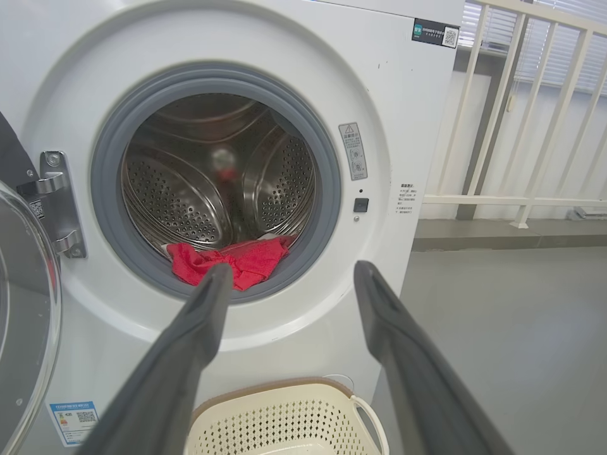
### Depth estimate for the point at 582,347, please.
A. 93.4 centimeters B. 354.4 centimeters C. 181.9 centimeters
A.

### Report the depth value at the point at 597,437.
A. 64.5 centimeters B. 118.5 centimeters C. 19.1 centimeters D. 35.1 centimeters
A.

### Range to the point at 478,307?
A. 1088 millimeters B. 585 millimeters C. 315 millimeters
A.

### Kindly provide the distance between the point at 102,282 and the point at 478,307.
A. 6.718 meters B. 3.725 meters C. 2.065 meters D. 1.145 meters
D.

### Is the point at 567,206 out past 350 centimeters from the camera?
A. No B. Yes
A.

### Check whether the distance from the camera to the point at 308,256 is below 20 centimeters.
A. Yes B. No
B.

